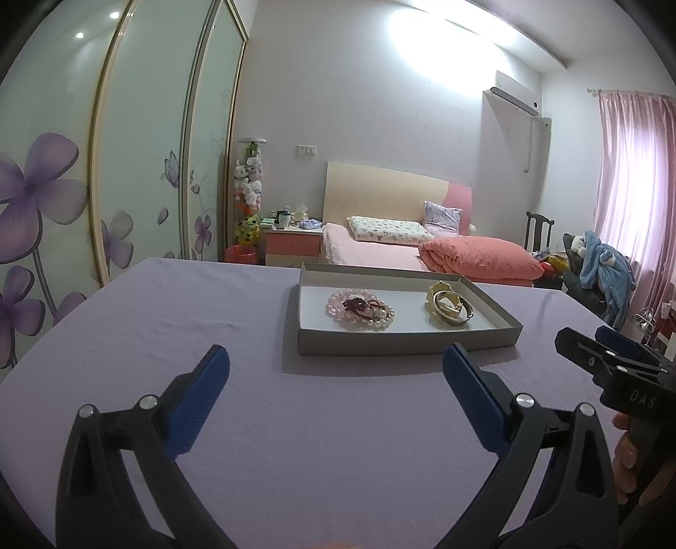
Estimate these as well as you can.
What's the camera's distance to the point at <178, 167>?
Roughly 4 feet.
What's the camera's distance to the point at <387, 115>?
Roughly 7 feet.
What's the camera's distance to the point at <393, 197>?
Roughly 7 feet.
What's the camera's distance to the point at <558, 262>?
Roughly 6 feet.
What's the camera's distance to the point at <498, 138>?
Roughly 7 feet.
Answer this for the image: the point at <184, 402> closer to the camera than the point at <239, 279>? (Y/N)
Y
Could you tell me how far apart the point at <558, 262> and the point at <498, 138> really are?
Around 5 feet.
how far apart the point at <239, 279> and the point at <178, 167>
Roughly 4 feet.
